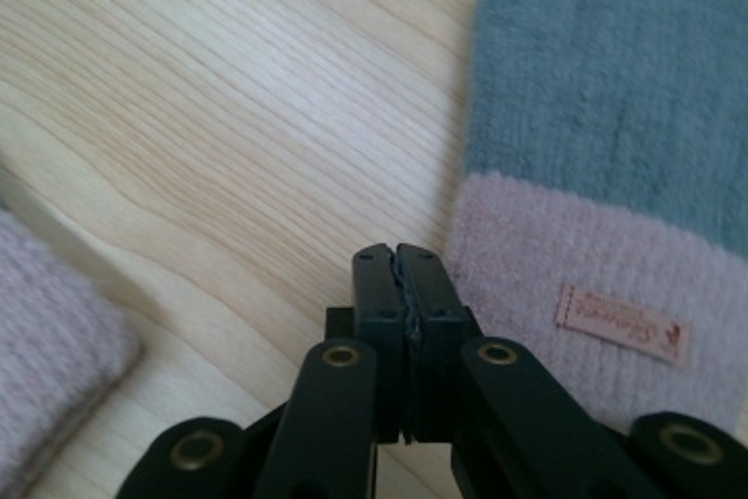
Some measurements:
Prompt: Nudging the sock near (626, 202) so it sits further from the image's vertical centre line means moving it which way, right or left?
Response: right

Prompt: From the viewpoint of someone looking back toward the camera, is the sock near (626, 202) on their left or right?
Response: left

